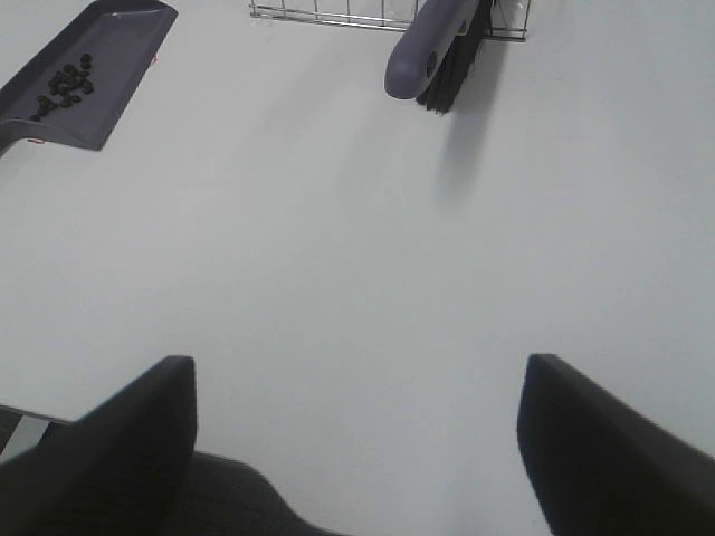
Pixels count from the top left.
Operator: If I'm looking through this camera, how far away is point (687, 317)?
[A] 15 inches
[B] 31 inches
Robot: A
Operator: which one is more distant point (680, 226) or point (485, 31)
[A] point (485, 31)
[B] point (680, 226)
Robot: A
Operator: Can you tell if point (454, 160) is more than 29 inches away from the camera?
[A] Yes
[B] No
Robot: B
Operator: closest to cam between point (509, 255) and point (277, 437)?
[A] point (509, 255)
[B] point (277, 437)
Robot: B
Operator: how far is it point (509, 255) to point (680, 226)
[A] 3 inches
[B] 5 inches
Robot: B
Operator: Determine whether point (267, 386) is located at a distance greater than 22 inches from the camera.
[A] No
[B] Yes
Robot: A
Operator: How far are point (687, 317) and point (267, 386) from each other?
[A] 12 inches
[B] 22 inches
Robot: A
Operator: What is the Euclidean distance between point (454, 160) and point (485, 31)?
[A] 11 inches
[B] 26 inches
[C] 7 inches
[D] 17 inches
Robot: C
